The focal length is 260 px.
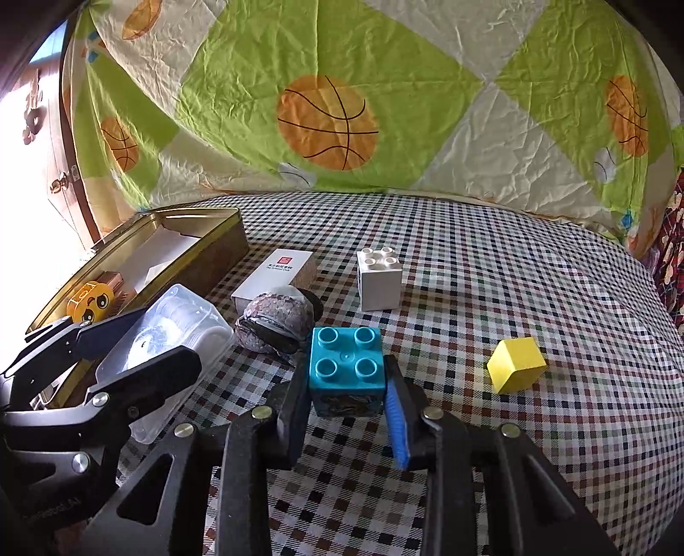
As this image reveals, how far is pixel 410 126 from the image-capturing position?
309mm

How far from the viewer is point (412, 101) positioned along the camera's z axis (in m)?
0.284

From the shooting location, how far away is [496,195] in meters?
0.346

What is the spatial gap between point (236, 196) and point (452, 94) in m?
0.419

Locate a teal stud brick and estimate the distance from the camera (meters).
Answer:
[346,368], 0.103 meters

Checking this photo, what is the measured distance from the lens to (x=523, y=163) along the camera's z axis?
0.968 feet

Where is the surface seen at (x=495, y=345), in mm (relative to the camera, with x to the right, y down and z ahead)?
(113, 38, 173)

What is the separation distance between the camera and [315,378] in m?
0.100

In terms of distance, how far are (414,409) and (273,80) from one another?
17.17 inches

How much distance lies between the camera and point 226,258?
256mm

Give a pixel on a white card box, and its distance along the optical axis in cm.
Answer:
[274,274], 21.1 cm

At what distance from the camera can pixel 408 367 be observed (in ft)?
0.545

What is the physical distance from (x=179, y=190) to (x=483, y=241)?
0.582 m

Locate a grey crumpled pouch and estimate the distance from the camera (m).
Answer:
(278,321), 0.143 m

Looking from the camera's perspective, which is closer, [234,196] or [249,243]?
[249,243]

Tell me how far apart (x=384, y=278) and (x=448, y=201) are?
10.88 inches

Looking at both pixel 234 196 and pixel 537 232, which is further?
pixel 234 196

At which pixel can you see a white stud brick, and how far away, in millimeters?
[379,278], 190 millimeters

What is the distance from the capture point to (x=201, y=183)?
44.8 centimetres

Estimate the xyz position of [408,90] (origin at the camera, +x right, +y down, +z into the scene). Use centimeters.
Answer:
(8.7, -28.2, 27.4)

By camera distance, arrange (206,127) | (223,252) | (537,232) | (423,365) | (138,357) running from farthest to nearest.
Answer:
(206,127) → (537,232) → (223,252) → (423,365) → (138,357)

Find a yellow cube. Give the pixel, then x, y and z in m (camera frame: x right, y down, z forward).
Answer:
[517, 370], at (0.100, 0.044, 0.124)
